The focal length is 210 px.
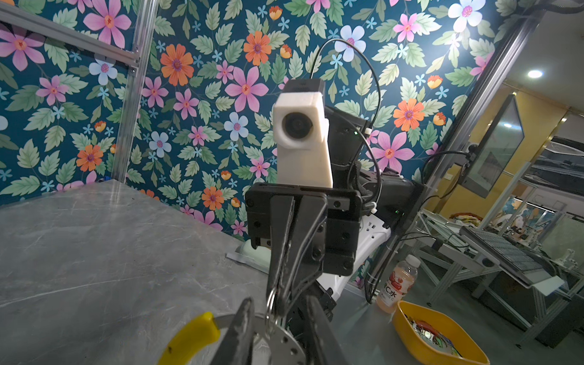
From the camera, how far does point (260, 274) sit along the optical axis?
63.9 cm

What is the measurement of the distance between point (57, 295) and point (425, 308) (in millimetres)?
964

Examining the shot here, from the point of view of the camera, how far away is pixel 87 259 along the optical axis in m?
0.448

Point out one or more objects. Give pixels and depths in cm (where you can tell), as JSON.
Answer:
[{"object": "bottle", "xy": [396, 284], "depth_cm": 71.0}, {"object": "yellow bin", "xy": [435, 341]}, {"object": "perforated metal disc", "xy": [285, 352], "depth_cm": 6.7}]

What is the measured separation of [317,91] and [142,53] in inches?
32.19

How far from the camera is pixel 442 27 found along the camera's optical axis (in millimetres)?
621

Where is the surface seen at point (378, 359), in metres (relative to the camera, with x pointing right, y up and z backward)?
(0.220, -0.424, -0.553)

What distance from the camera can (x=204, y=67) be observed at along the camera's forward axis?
702 millimetres

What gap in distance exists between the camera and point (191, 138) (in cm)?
75.8

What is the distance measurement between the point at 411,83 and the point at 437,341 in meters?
0.754

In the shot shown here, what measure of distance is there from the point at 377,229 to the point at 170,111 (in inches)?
29.53

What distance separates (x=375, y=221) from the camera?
1.624 ft

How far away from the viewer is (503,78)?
2.026 ft

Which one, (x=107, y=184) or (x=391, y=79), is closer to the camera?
(x=391, y=79)

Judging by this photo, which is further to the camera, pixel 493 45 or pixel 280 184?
pixel 493 45

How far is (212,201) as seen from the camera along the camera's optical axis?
80.3cm

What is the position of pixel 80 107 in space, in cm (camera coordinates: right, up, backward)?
(-60.9, 20.3, -58.9)

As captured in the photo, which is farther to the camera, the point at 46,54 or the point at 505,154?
the point at 505,154
